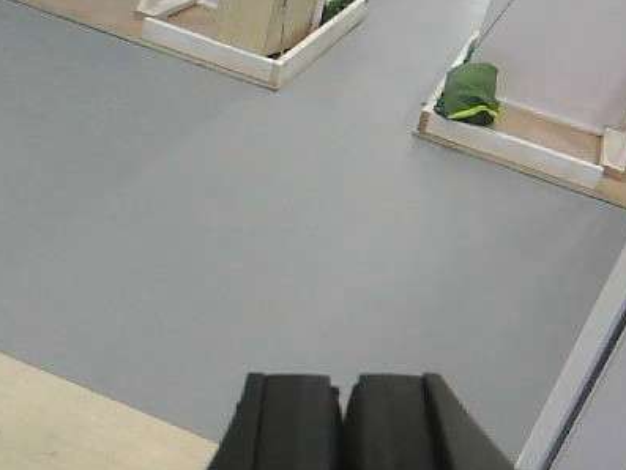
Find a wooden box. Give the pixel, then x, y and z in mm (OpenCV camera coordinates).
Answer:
(267,10), at (-153, -761, 2642)

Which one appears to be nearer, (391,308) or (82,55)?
(391,308)

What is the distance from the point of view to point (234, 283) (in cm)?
175.4

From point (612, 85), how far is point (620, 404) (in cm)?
269.2

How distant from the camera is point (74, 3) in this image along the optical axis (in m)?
2.937

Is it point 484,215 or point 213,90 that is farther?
point 213,90

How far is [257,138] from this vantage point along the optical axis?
2367 mm

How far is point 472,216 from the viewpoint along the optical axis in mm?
2230

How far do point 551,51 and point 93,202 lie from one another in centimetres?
175.6

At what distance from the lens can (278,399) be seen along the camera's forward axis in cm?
10.3

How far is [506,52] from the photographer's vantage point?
285.0cm

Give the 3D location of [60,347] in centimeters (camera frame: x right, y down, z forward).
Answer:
(-46.9, 21.1, 148.6)

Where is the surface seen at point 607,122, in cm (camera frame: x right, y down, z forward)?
(109.7, -41.9, 286.6)

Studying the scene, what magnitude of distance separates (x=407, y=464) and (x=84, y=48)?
276.2 cm

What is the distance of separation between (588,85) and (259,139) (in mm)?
1287

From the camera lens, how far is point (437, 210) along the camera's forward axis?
7.290ft

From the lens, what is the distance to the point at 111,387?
1.429m

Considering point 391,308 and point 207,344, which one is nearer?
point 207,344
